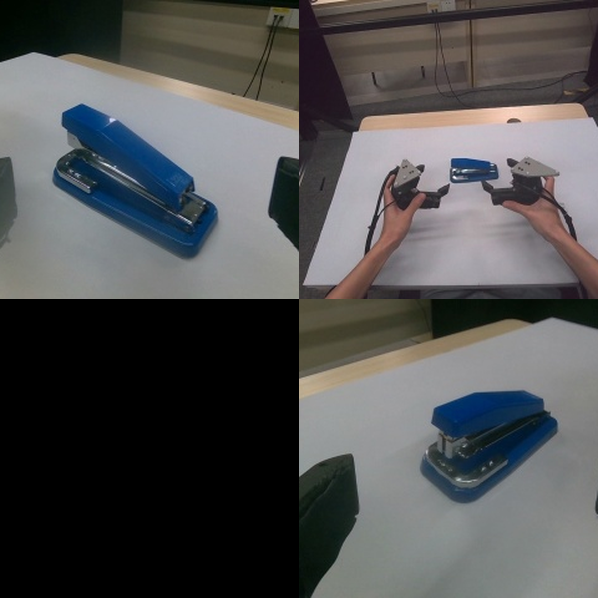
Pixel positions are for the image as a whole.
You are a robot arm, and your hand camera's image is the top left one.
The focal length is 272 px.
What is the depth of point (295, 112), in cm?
38.0
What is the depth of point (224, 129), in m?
0.30
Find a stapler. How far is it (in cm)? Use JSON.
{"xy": [135, 174], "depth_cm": 18.7}
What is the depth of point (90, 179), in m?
0.21
